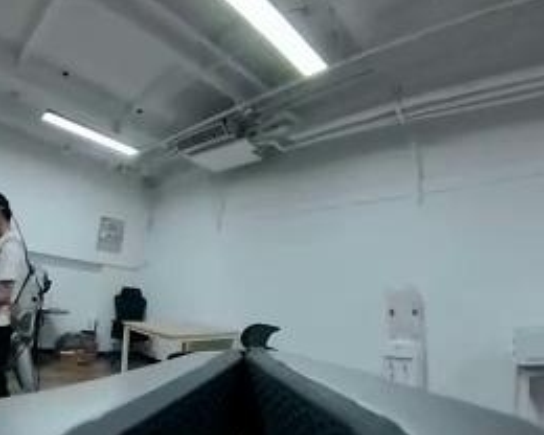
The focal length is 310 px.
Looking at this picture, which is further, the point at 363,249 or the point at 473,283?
the point at 363,249

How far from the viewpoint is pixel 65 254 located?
4015mm

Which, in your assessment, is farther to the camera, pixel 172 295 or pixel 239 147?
pixel 172 295

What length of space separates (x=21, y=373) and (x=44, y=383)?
5.024 ft

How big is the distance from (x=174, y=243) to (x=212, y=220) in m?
0.830

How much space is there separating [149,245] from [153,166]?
4.454 ft

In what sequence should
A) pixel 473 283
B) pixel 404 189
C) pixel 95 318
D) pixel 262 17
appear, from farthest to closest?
pixel 95 318 → pixel 404 189 → pixel 473 283 → pixel 262 17

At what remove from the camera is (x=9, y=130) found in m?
3.387

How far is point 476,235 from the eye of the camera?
2405 millimetres

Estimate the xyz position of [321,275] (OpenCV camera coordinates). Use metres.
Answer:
(0.494, 0.579, 3.165)

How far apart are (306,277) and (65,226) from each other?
134.82 inches

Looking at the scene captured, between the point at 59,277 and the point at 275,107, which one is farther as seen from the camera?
the point at 59,277

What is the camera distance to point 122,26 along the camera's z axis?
2479 millimetres

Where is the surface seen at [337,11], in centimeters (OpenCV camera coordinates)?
(62.4, -185.8, 253.4)

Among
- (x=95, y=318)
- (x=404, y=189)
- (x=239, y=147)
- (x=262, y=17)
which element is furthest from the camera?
(x=95, y=318)

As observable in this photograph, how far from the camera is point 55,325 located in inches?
150.15

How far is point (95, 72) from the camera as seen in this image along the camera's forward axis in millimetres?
3012

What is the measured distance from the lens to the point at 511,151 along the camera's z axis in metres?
2.343

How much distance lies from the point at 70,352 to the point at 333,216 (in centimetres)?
388.1

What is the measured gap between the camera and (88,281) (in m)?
4.280

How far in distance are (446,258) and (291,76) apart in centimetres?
241.8

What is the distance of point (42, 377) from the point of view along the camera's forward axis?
9.180 feet

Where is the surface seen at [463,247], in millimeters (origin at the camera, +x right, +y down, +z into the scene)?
(1586, 264, 2446)
